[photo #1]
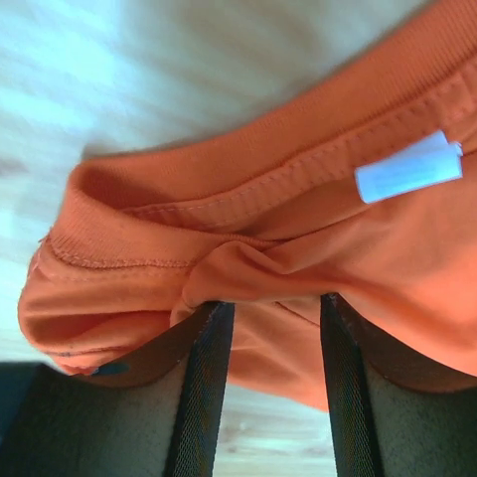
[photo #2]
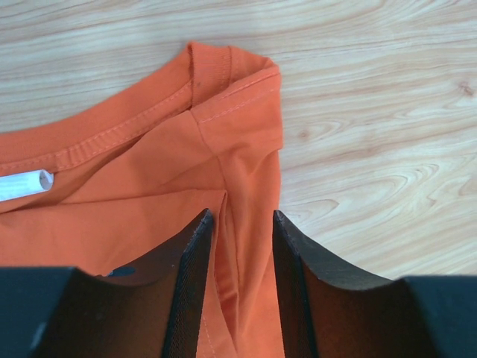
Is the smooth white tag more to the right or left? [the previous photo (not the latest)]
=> Right.
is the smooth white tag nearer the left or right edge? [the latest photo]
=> Left.
